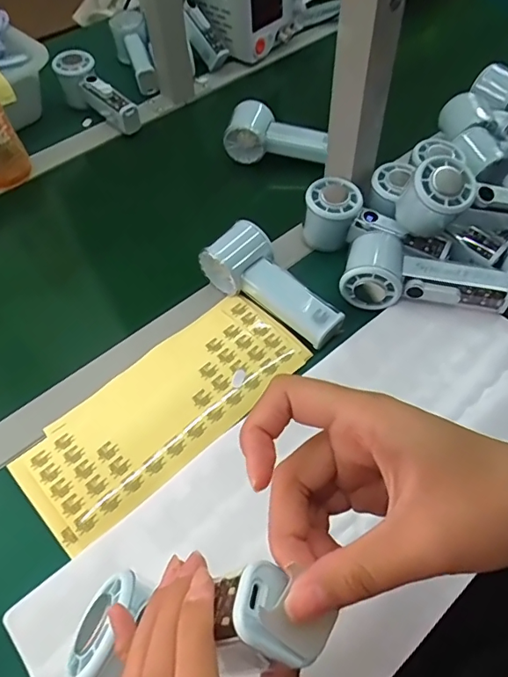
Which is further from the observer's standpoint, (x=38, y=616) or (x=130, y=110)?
(x=130, y=110)

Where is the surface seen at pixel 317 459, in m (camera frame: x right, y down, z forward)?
(0.027, 0.052, 0.209)

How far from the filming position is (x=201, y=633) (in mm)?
183

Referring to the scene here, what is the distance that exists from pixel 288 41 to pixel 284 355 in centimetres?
56.3

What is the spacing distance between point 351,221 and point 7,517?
0.427 m

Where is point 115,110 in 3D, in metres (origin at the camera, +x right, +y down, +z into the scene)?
(-0.187, -0.308, 0.663)

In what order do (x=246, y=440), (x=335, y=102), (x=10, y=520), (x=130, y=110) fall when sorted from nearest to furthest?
(x=246, y=440), (x=10, y=520), (x=335, y=102), (x=130, y=110)

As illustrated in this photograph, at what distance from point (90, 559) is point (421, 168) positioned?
43.1 centimetres

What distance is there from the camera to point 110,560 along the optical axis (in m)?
0.362

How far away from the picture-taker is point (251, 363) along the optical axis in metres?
0.451

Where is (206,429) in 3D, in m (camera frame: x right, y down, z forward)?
(-0.041, 0.078, 0.420)

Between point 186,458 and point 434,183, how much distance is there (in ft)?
1.065

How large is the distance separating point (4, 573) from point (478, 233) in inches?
20.94

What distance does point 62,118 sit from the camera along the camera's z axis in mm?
703

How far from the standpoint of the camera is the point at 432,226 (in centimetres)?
49.5

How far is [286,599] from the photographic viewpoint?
0.586 ft

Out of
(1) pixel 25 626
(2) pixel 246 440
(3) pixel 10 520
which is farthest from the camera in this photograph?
(3) pixel 10 520

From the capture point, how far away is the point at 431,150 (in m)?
0.530

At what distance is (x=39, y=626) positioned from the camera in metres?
0.339

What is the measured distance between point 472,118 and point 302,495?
577 millimetres

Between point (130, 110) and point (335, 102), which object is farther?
point (130, 110)

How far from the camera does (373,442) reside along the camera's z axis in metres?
0.187

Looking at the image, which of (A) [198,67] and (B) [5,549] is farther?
(A) [198,67]
